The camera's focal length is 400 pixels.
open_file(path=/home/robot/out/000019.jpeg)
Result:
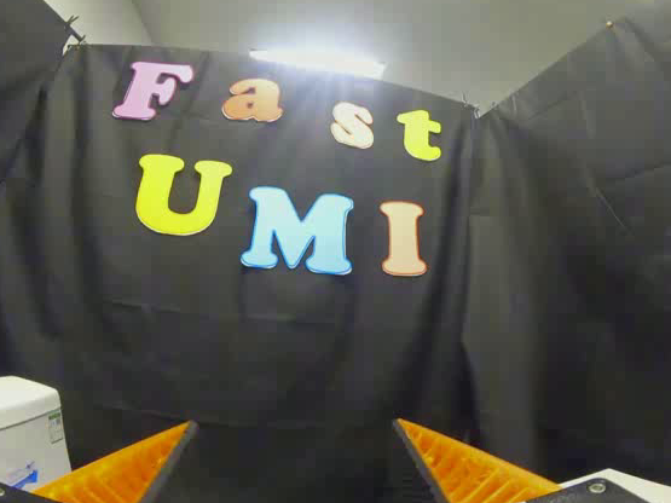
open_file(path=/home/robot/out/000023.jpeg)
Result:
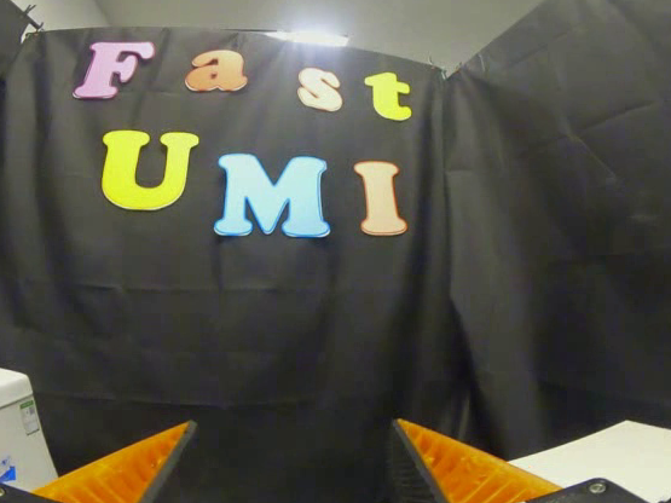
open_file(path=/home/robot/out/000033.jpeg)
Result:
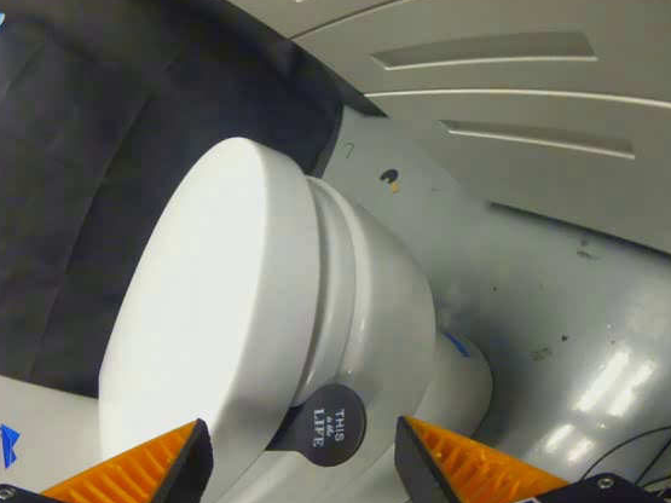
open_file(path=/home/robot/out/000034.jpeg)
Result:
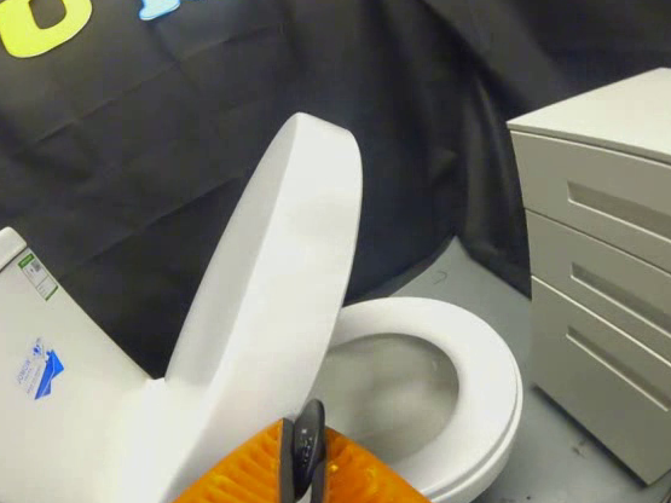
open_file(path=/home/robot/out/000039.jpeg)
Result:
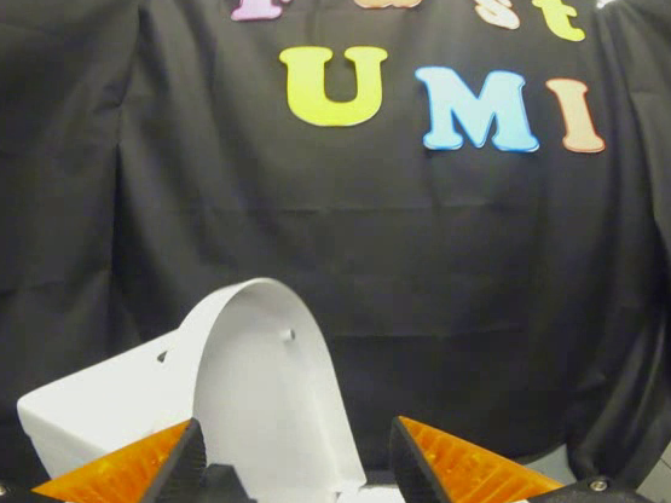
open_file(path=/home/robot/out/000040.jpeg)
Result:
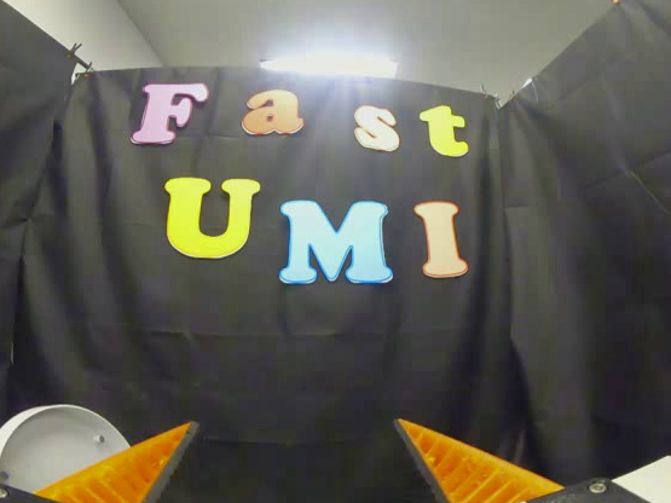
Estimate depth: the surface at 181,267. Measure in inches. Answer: The camera sees the surface at 181,267 at a depth of 46.0 inches.
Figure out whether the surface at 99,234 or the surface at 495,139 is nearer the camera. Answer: Depth-wise, of the surface at 495,139 and the surface at 99,234, the nearer is the surface at 99,234.
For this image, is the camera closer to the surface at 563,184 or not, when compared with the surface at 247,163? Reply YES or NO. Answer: YES
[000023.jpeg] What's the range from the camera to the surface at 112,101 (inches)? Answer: From the lens, the surface at 112,101 is about 45.9 inches away.
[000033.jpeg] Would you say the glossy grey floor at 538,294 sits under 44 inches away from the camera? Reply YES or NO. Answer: YES
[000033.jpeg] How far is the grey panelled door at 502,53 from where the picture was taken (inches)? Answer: In camera coordinates, the grey panelled door at 502,53 has a depth of 8.7 inches.
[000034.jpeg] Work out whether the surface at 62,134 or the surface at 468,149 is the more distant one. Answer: In terms of distance to the camera, between the surface at 62,134 and the surface at 468,149 the larger belongs to the surface at 468,149.
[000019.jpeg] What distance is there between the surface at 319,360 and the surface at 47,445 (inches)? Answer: The vector from the surface at 319,360 to the surface at 47,445 has a length of 32.5 inches.
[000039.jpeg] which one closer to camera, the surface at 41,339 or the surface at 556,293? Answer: For the surface at 41,339 versus the surface at 556,293, closer to the camera is the surface at 41,339.
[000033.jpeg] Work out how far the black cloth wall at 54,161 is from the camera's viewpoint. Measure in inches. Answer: The black cloth wall at 54,161 has a depth from the camera of 30.1 inches.
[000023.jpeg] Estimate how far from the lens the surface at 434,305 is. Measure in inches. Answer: The surface at 434,305 lies at roughly 48.3 inches from the camera.
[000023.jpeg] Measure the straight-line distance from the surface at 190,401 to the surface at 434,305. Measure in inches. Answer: The surface at 434,305 lies at a distance from the surface at 190,401 of about 31.8 inches.
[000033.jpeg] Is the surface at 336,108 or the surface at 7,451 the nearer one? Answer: Between the surface at 336,108 and the surface at 7,451, the one closer to the camera is the surface at 7,451.
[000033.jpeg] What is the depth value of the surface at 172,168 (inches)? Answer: Judging by eye, the surface at 172,168 is 36.4 inches from the camera.
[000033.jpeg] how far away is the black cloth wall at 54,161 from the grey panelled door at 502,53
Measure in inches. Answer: The distance from the grey panelled door at 502,53 to the black cloth wall at 54,161 is 38.0 inches.
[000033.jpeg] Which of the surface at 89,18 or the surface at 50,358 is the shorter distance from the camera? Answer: Out of the surface at 89,18 and the surface at 50,358, closest to the camera is the surface at 89,18.
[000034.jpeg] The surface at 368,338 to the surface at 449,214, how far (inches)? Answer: Taking depth into account, the surface at 368,338 and the surface at 449,214 are 35.1 inches apart.
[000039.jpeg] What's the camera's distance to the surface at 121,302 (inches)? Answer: The estimated depth of the surface at 121,302 from the camera is 38.3 inches.
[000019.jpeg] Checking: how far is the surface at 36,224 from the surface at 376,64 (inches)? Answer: The actual distance between the surface at 36,224 and the surface at 376,64 is close to 113.7 inches.
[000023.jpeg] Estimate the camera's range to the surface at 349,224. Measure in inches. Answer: Along the camera's viewing axis, the surface at 349,224 is 49.9 inches out.
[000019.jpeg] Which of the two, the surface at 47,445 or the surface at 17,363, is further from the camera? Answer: Looking at the surface at 47,445 and the surface at 17,363, the one further back is the surface at 17,363.
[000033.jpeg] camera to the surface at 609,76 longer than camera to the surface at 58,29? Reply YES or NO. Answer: NO
